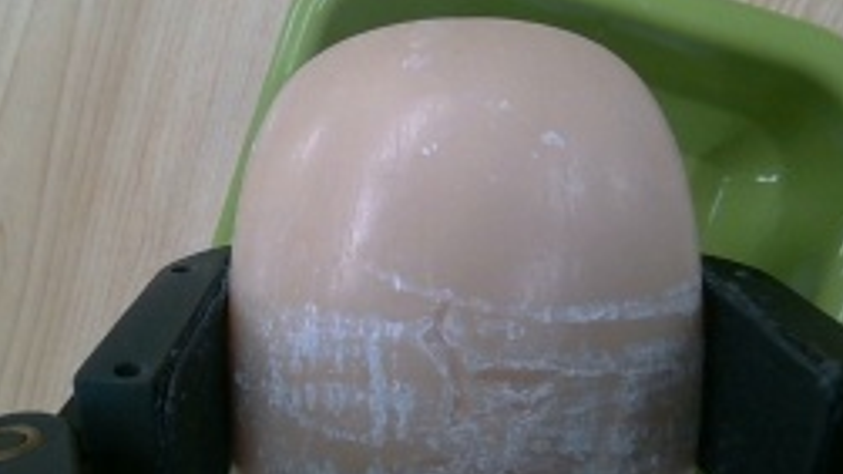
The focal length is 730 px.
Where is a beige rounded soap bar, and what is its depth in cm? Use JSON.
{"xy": [465, 277], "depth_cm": 6.8}
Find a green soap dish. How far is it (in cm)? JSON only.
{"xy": [780, 105], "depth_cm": 10.8}
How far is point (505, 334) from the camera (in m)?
0.068
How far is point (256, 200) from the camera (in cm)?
7.7
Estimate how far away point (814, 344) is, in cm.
7.0
